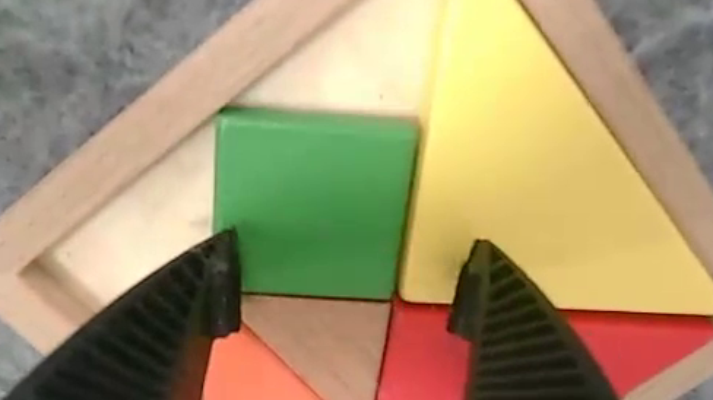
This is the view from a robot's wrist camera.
What's the depth to the green square? Report lengths in centimetres. -> 12.7cm
Planning a pinch grasp on the green square: how wide is it? Report lengths in centimetres. -> 3.7cm
Give me the direct distance from the square wooden tray seen at (257,47) to the big yellow triangle seen at (534,178). Report lengths in centimetres. -> 5.8cm
The square wooden tray — depth? Report lengths in centimetres. -> 11.8cm
